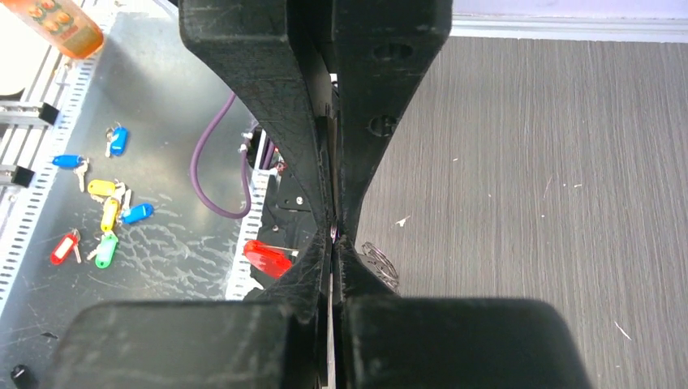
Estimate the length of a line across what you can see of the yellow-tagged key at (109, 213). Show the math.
Actual size: about 5.0 cm
Opposite edges: (107, 231), (112, 199)
Size in the image = sqrt((112 - 107)^2 + (231 - 199)^2) = 32 px
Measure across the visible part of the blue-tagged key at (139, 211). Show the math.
Actual size: about 4.9 cm
Opposite edges: (121, 219), (152, 207)
Size in the image = sqrt((152 - 121)^2 + (219 - 207)^2) = 33 px
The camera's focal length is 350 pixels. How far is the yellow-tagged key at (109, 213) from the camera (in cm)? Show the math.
Depth = focal length * actual size / size in the image = 350 * 5.0 / 32 = 54.7 cm
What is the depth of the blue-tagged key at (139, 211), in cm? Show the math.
Depth = focal length * actual size / size in the image = 350 * 4.9 / 33 = 52.0 cm
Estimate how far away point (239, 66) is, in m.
0.076
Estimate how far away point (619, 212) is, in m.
0.460
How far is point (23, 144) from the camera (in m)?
0.597
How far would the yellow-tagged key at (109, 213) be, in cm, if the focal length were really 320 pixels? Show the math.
Depth = focal length * actual size / size in the image = 320 * 5.0 / 32 = 50.0 cm
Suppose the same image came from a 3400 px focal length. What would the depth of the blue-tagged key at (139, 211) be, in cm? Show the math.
Depth = focal length * actual size / size in the image = 3400 * 4.9 / 33 = 504.8 cm
